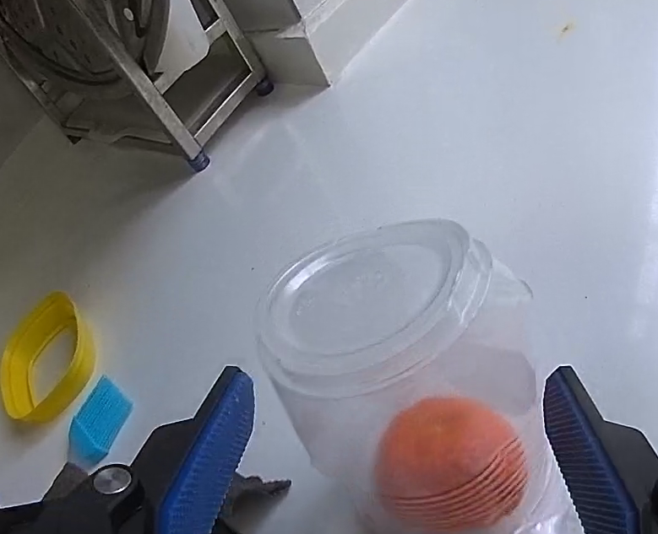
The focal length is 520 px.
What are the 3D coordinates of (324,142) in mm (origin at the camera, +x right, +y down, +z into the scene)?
(-3, -68, 281)

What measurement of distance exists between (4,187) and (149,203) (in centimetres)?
20.6

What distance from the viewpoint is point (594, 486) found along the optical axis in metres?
0.079

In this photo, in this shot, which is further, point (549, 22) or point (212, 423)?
point (549, 22)

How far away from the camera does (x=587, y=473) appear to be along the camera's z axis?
83 mm

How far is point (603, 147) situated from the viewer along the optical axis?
0.674 feet

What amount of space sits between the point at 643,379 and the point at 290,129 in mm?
233

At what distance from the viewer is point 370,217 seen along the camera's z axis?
0.236m

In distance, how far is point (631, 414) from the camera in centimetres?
14.3

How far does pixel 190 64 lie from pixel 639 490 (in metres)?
0.266

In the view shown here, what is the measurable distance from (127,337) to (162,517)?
0.661 ft

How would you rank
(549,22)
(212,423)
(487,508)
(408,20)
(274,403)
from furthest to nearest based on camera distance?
1. (408,20)
2. (549,22)
3. (274,403)
4. (487,508)
5. (212,423)

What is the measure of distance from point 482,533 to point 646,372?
0.252 ft

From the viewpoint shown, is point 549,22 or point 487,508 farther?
point 549,22

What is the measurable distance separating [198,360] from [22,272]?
0.717 feet

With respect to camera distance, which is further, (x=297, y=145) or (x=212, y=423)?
(x=297, y=145)

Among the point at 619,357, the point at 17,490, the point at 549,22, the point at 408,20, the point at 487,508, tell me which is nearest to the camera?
the point at 487,508

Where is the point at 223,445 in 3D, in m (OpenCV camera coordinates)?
(-0.022, 0.036, 0.101)

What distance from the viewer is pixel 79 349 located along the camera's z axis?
249 mm

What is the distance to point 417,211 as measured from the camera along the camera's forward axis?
0.745 ft

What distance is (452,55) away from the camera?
28.5cm

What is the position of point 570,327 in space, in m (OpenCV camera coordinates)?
(0.085, 0.022, 0.169)

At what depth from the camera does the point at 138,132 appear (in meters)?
0.333
